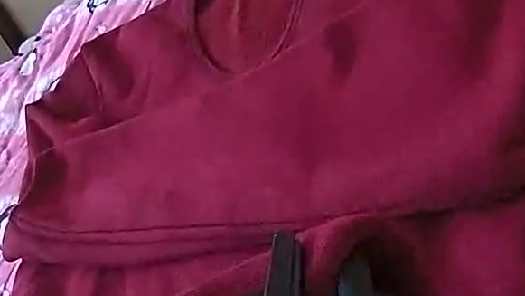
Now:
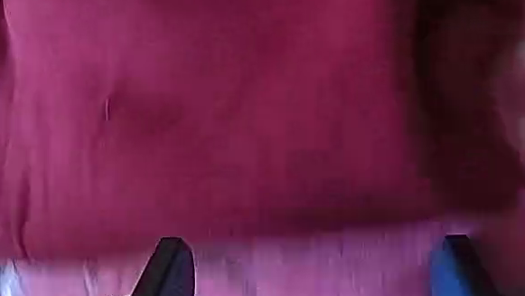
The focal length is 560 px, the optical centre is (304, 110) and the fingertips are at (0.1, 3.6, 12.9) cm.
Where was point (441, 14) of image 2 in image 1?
[516, 198]
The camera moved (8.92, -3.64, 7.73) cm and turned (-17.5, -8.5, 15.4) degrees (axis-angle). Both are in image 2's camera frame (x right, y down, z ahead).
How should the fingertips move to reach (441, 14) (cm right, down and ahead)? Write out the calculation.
Same point in image 1: (516, 198)
Lens distortion: too large to triangulate
Depth ≈ 12.7 cm
Right of the camera ≈ 3.2 cm
Down from the camera ≈ -2.3 cm
From the fingertips = (right, down, depth) − fingertips = (3.2, -2.3, 12.7) − (0.1, 3.6, 12.9) = (3.1, -5.9, -0.2) cm
Would closing now pinch that exact spot? no
